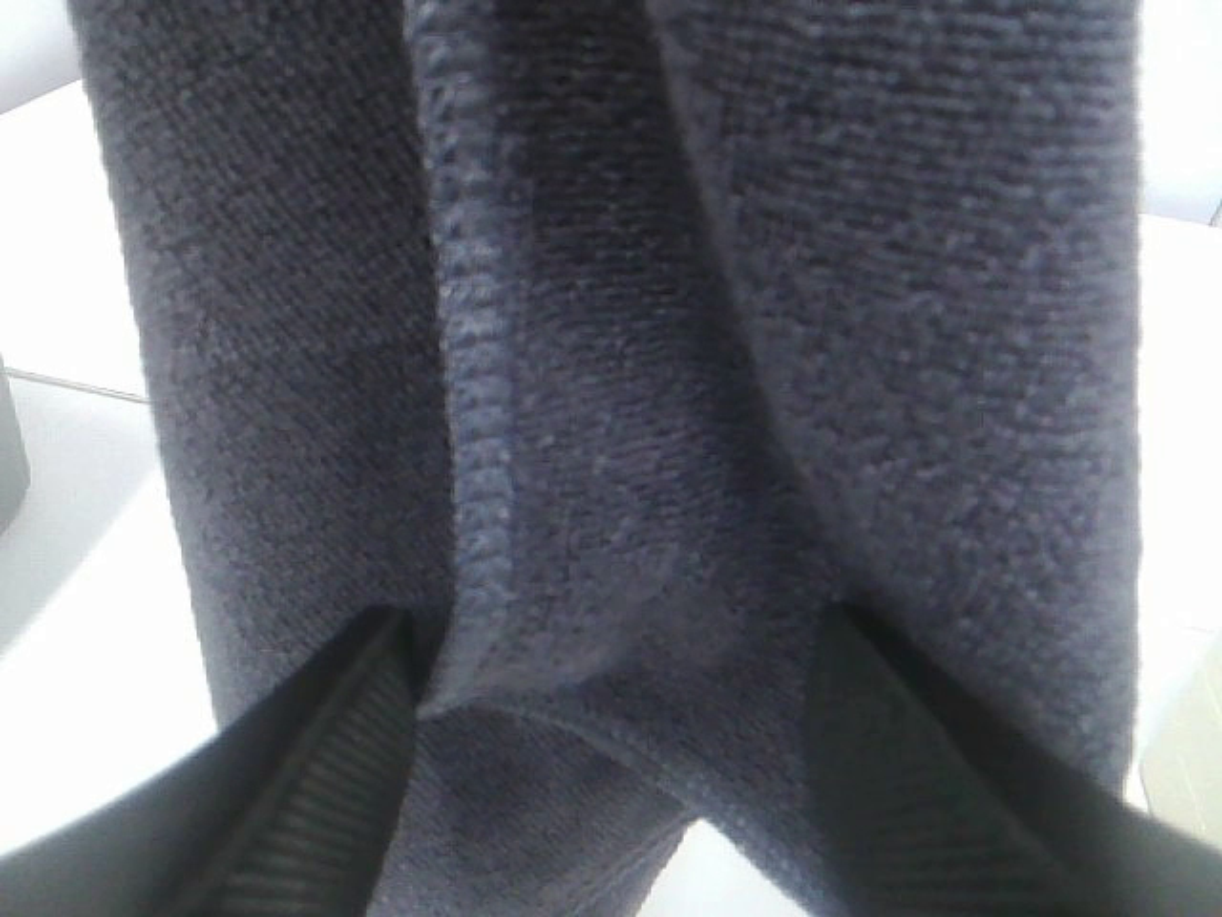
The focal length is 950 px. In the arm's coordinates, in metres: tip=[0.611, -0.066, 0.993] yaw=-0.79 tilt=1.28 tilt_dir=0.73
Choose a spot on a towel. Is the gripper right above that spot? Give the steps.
Towel: at (611, 384)
Going straight down, the gripper lands at: (610, 683)
Gap right in the image ≈ -0.006 m
Gap up in the image ≈ 0.013 m
Image right, in the arm's axes = (cos(yaw), sin(yaw)) = (cos(-0.79), sin(-0.79)) = (0.704, -0.710)
Image up, in the arm's axes = (-sin(yaw), cos(yaw)) = (0.710, 0.704)
Move = gap right · image right + gap up · image up = -0.006 · (0.704, -0.710) + 0.013 · (0.710, 0.704) = (0.005, 0.013) m
Goal = tip + move = (0.611, -0.066) + (0.005, 0.013) = (0.616, -0.053) m
Length of the move = √(0.005² + 0.013²) = 0.014 m
Lined up (within 0.02 m)? 0.014 < 0.02, so yes
